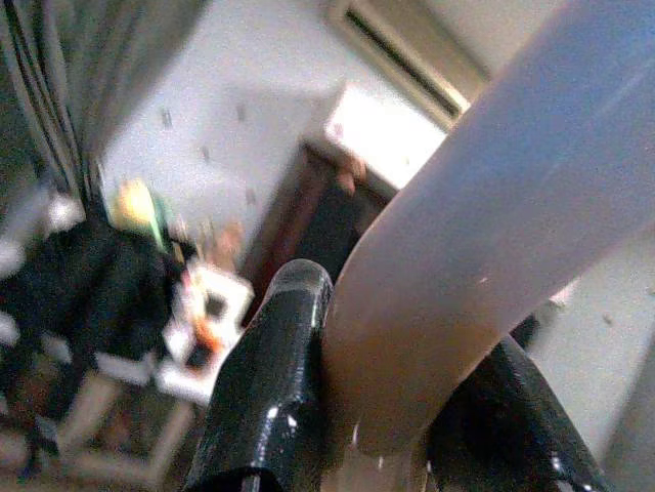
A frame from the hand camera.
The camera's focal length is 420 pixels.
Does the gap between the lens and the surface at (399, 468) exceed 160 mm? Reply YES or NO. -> NO
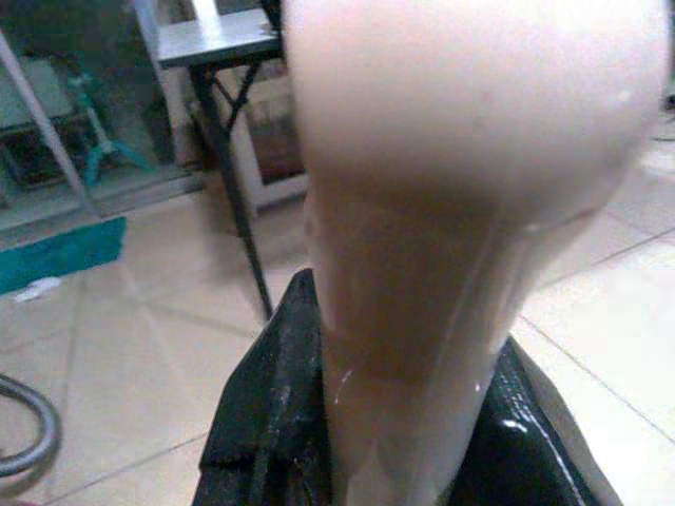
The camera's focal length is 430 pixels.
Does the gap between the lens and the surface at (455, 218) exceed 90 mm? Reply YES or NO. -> NO
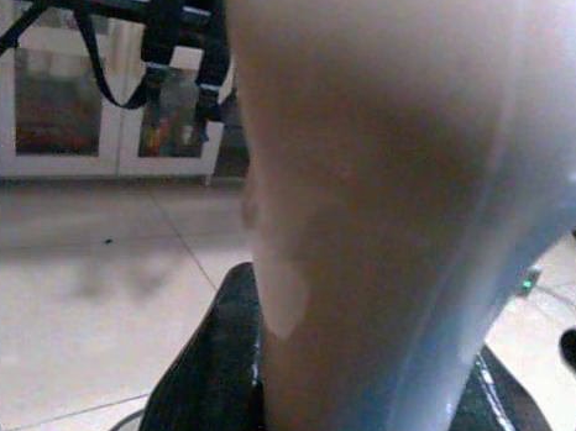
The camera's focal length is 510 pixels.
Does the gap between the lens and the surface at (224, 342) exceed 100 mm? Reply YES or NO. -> NO
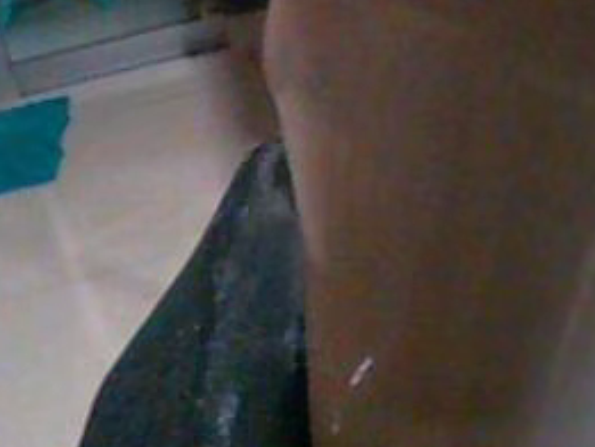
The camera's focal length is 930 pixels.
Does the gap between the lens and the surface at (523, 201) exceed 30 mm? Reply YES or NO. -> YES
